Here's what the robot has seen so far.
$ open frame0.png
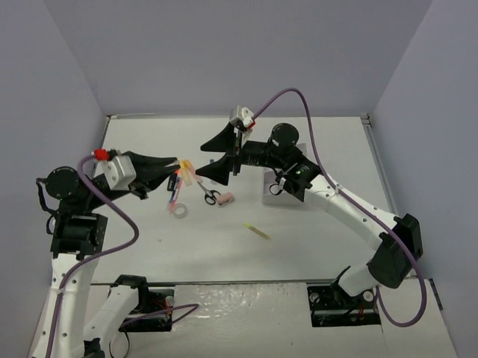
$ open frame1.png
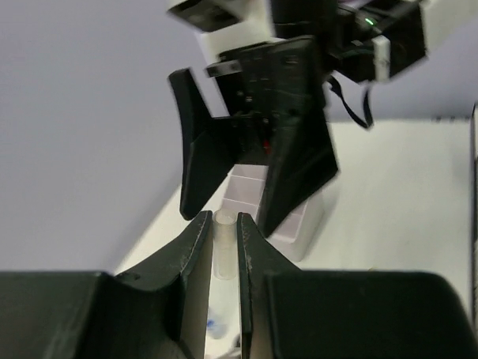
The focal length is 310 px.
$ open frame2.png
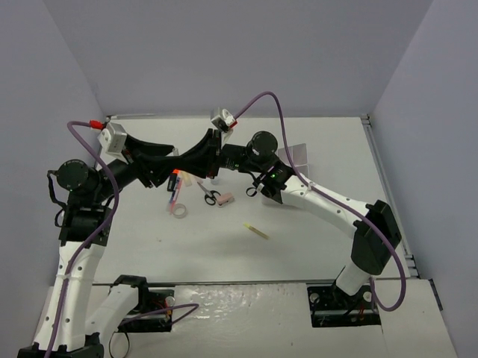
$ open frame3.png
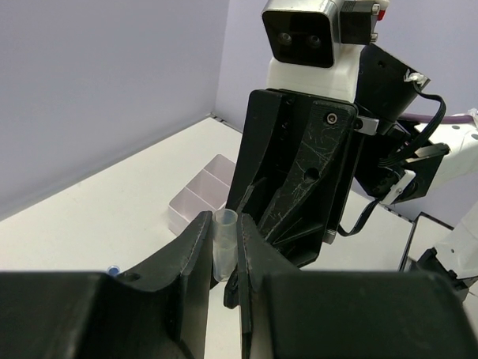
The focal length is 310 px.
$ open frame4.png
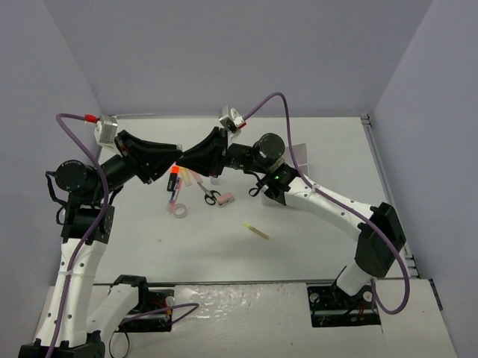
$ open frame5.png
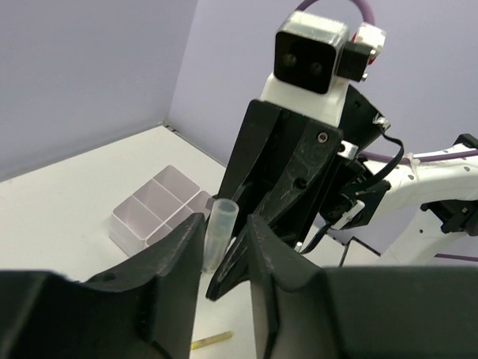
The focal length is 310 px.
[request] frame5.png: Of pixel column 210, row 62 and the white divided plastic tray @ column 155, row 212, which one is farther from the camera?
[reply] Pixel column 210, row 62.
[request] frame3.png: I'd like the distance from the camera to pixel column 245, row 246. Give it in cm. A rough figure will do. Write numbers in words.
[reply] Ten centimetres.
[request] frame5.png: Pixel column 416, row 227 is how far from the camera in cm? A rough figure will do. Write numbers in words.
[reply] Fifty centimetres.
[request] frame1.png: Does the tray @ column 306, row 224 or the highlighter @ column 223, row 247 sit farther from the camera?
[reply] The tray.
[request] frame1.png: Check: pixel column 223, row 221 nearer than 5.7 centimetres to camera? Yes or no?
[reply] No.
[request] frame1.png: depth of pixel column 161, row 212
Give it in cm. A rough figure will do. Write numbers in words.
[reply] Eighty-four centimetres.
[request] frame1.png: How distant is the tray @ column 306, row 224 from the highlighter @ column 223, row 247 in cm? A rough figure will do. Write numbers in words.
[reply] Forty-seven centimetres.
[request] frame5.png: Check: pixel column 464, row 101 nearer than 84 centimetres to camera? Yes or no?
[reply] Yes.
